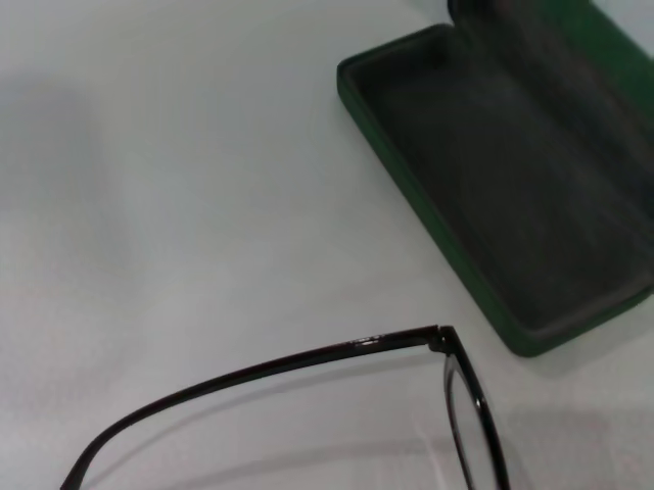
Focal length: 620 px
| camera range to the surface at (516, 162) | 31.0 centimetres |
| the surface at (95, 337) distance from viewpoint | 27.4 centimetres |
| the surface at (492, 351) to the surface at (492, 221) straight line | 6.2 centimetres |
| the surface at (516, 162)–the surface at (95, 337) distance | 21.5 centimetres |
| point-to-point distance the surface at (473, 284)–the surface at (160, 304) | 14.2 centimetres |
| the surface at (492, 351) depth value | 27.4 centimetres |
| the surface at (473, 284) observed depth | 28.2 centimetres |
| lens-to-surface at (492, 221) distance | 29.4 centimetres |
